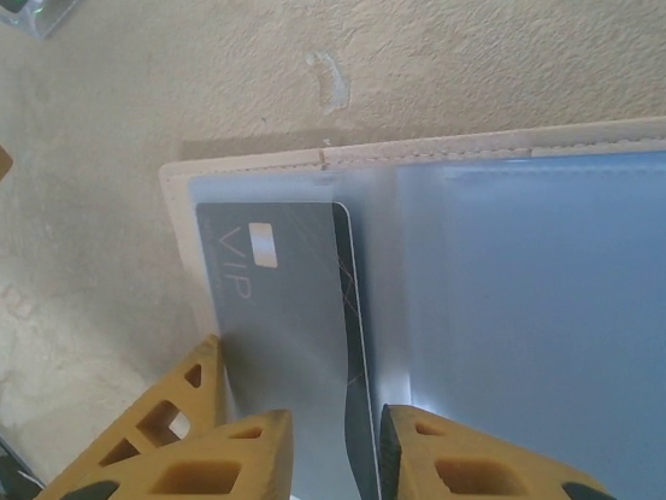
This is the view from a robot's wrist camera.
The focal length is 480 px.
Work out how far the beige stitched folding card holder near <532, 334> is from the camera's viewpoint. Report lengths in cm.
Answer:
approx. 8.6 centimetres
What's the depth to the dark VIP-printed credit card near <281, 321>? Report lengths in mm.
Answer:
approx. 123 millimetres
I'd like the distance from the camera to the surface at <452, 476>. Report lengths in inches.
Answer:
approx. 2.8 inches
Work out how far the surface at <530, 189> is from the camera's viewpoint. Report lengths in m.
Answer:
approx. 0.081 metres
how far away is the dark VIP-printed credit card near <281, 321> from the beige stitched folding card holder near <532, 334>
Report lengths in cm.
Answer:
approx. 6.3 centimetres
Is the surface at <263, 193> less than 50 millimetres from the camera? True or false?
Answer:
false
